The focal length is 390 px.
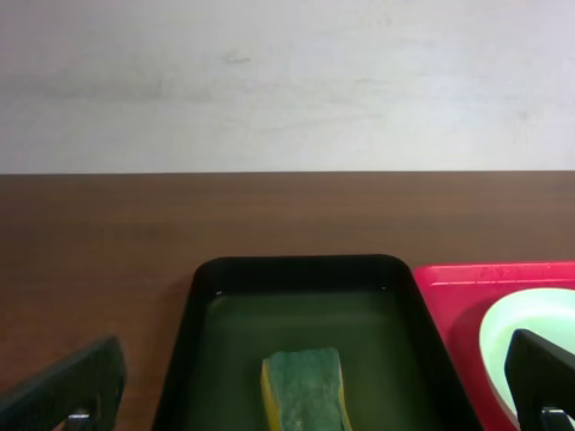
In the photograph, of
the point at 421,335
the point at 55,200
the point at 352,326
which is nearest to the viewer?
the point at 421,335

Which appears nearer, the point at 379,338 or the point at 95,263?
the point at 379,338

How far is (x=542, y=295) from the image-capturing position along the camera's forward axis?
1.099ft

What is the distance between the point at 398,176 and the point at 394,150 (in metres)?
0.043

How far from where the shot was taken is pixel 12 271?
0.410 meters

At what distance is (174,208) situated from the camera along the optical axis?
527mm

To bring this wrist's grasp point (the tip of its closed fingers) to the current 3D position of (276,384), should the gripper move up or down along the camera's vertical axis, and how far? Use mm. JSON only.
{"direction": "down", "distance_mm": 77}

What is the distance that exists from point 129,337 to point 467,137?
555mm

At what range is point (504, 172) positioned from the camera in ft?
2.094

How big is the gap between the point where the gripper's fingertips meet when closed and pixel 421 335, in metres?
0.240

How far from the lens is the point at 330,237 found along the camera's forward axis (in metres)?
0.462

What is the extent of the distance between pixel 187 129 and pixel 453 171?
1.430ft

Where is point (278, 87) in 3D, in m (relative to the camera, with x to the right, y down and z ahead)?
(-0.012, -0.185, 0.566)

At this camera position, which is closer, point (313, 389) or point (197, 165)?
point (313, 389)

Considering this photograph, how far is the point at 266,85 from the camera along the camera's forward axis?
564 millimetres

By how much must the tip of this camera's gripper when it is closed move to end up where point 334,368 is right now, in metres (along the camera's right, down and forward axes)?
(0.026, 0.071, 0.169)

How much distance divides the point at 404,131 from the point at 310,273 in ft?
1.137

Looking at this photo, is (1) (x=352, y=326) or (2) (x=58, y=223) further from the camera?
(2) (x=58, y=223)

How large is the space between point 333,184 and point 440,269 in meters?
0.249

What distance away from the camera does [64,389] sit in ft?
0.252

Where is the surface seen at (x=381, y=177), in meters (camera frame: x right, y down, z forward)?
(0.151, -0.061, 0.616)

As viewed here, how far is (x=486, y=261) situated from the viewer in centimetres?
41.8

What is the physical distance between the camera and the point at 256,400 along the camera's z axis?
10.71 inches

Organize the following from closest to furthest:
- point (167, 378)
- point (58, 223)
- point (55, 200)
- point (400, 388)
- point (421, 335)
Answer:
1. point (167, 378)
2. point (400, 388)
3. point (421, 335)
4. point (58, 223)
5. point (55, 200)

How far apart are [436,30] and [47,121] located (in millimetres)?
570

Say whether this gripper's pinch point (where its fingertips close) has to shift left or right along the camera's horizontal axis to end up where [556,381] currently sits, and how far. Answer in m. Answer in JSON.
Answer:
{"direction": "right", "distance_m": 0.046}

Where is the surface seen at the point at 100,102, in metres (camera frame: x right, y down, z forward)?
(-0.265, -0.161, 0.572)
